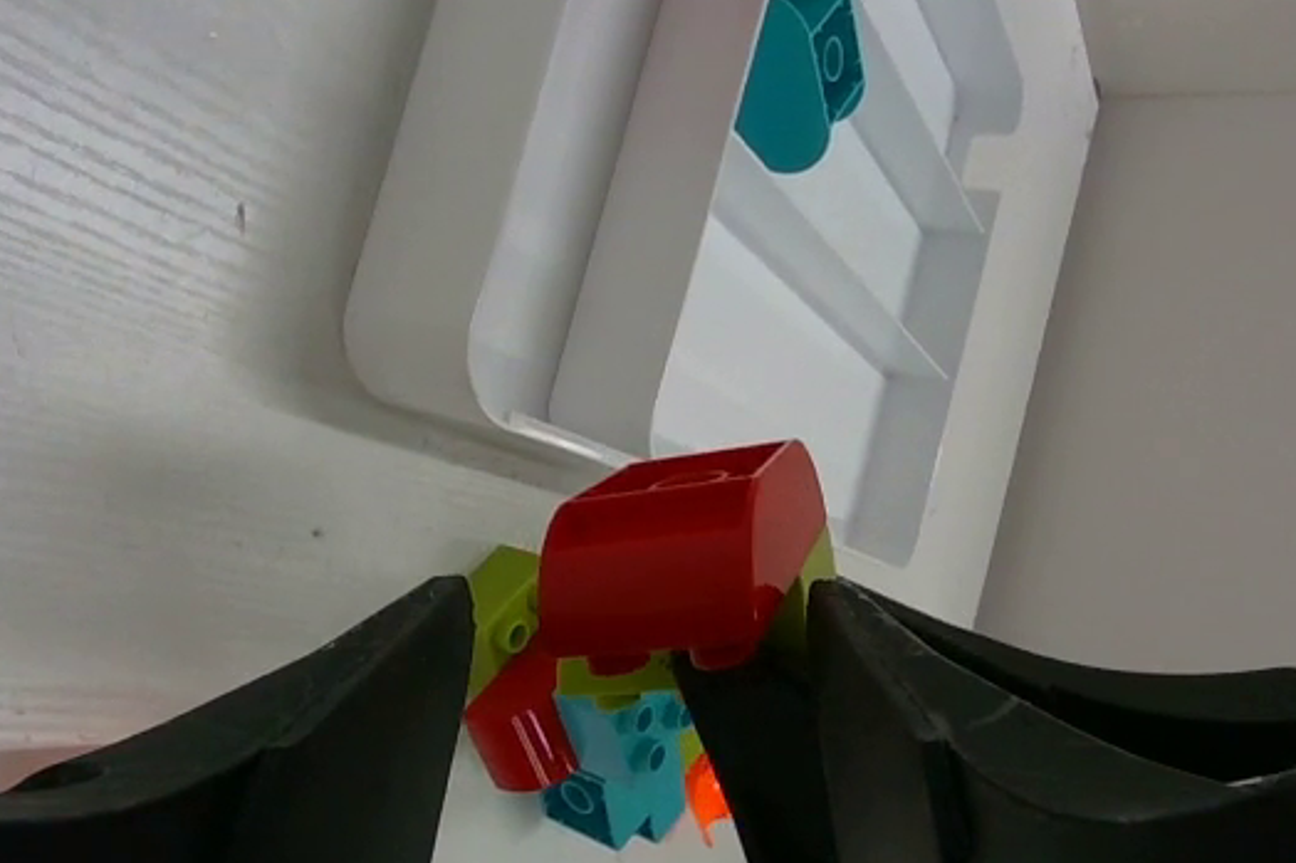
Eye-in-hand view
<question>which is deeper the red lego @ (681, 552) or the yellow-green lego @ (505, 577)</question>
<answer>yellow-green lego</answer>
<question>How far is the yellow-green lego @ (505, 577) located from the red lego @ (681, 552), in centimetres? Number only.</question>
<answer>13.6</answer>
<question>open gripper how much for the red lego @ (681, 552), in centimetres? Number only.</question>
<answer>4.5</answer>
